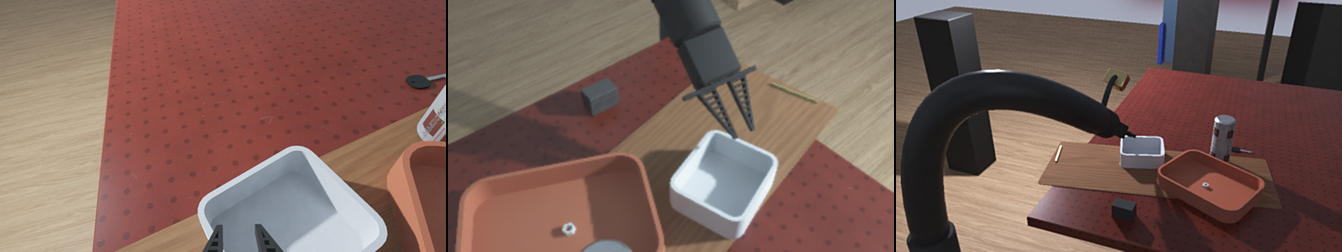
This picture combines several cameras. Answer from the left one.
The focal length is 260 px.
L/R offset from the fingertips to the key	right by 25 centimetres
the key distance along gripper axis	19 centimetres
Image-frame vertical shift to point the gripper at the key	up
